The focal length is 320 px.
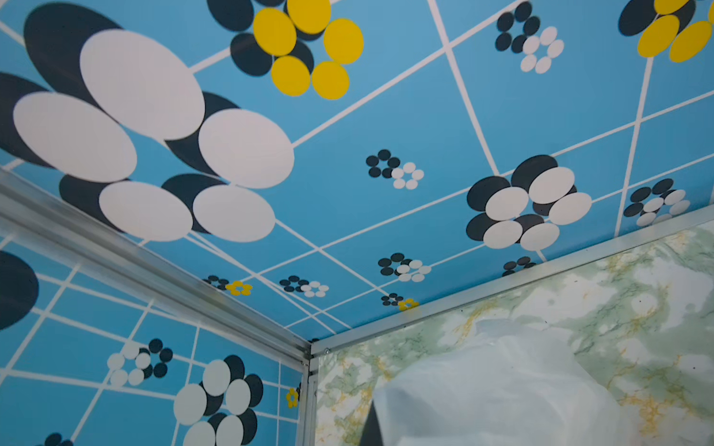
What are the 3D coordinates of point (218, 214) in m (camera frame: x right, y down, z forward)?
(-0.162, -0.010, 0.403)

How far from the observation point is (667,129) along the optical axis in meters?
0.325

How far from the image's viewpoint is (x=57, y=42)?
0.275 meters

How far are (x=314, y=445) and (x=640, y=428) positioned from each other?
42.7 cm

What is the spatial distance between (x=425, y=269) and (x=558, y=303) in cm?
18.7

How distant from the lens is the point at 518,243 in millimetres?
453

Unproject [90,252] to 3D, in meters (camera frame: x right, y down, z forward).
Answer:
(-0.299, 0.031, 0.395)

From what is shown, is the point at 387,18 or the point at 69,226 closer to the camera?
the point at 387,18

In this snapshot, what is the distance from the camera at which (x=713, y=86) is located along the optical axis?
29.1 centimetres

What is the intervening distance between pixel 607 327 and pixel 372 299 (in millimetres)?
334

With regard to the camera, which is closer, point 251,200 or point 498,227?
point 251,200

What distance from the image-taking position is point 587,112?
0.314 meters

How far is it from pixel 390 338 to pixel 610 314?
312mm

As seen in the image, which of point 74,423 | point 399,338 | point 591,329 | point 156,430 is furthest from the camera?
point 399,338

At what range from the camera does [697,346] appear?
0.314m

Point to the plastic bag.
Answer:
(504, 431)

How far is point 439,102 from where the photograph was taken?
0.308 metres

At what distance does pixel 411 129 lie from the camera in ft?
1.080
